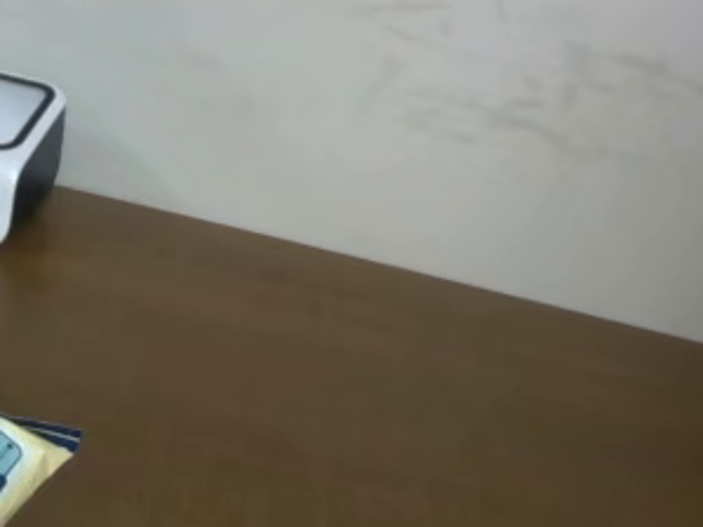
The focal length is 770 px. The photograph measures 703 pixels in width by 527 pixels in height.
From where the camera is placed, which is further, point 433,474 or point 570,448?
point 570,448

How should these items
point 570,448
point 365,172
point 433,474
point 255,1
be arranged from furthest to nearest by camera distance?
point 365,172 → point 255,1 → point 570,448 → point 433,474

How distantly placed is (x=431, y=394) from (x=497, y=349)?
9.7cm

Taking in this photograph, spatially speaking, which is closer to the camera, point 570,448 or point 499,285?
point 570,448

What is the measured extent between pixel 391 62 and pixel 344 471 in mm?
325

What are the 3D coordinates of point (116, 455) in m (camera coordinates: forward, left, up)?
(0.351, 0.113, -0.092)

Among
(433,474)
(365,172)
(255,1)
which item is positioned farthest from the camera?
(365,172)

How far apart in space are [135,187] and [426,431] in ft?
1.084

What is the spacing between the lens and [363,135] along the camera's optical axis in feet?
2.008

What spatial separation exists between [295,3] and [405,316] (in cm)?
24.3

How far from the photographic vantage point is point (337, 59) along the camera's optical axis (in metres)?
0.589

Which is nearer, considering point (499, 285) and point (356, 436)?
point (356, 436)

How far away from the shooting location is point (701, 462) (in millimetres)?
503

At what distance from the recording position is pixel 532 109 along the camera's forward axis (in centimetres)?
60.5

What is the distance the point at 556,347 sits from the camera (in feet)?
1.955

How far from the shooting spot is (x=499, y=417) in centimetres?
48.4

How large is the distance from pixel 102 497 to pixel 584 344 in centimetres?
40.8

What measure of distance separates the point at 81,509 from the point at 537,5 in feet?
1.504

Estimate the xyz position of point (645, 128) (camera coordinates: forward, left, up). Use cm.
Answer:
(61.0, -21.0, 9.8)

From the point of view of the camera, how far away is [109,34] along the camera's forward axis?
1.900 ft

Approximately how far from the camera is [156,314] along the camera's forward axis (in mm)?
479

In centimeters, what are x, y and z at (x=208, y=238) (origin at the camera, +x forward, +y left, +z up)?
(60.1, 11.5, 2.0)

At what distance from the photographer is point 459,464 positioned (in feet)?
1.405
